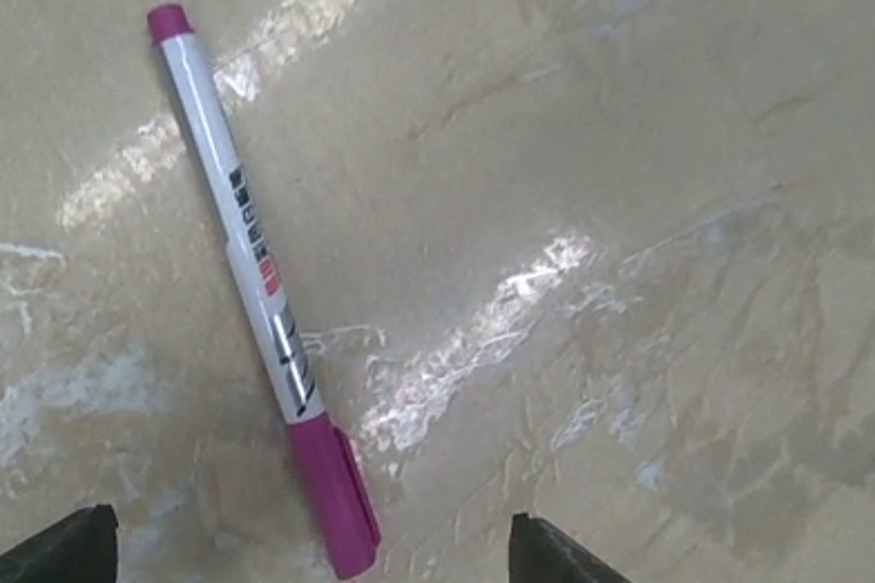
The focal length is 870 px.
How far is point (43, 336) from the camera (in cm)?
20.6
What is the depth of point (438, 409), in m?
0.227
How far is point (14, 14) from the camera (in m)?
0.195
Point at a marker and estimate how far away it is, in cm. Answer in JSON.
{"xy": [329, 467], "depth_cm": 21.4}
